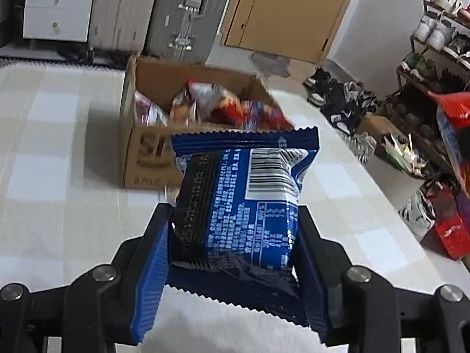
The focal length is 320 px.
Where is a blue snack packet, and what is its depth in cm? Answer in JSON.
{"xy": [236, 208], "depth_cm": 11.3}
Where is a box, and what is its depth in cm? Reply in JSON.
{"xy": [147, 156], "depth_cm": 38.9}
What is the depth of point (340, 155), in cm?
62.1
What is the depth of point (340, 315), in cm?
6.4
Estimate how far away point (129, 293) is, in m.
0.070
